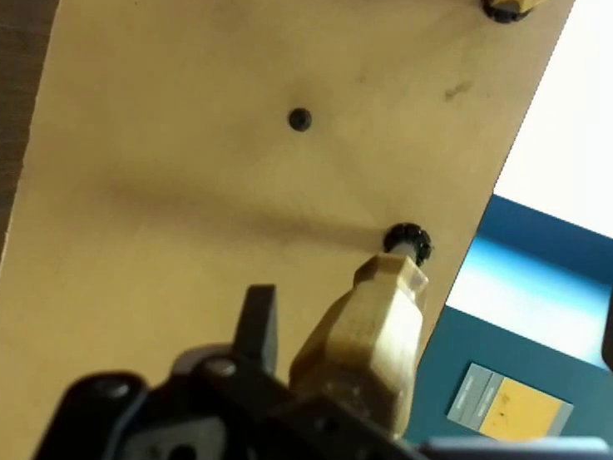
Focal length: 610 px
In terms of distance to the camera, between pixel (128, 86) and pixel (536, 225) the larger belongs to pixel (536, 225).
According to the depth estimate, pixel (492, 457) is nine centimetres from the camera.
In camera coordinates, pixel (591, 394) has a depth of two hundred nine centimetres.
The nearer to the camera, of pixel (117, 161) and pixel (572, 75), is pixel (117, 161).
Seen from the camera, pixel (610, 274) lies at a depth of three hundred fifty-four centimetres.
